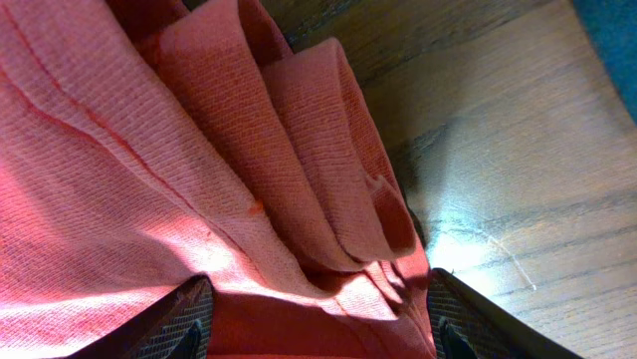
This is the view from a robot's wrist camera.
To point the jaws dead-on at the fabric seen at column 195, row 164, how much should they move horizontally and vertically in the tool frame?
left: 2.2 centimetres, up: 4.8 centimetres
